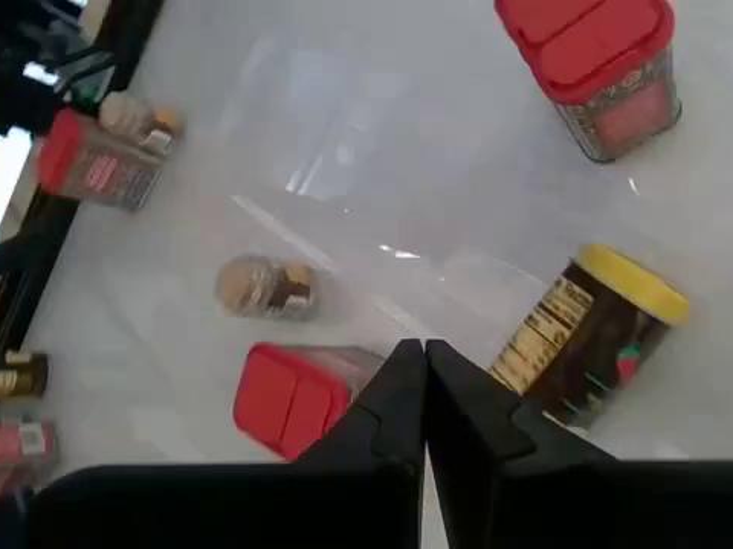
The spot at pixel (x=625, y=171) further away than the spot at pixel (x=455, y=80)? No.
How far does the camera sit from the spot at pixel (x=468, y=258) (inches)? 11
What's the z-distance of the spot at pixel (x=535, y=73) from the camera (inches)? 8
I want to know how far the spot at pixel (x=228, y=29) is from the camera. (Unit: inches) 18
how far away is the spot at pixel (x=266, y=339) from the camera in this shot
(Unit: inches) 15
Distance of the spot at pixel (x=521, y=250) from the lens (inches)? 11
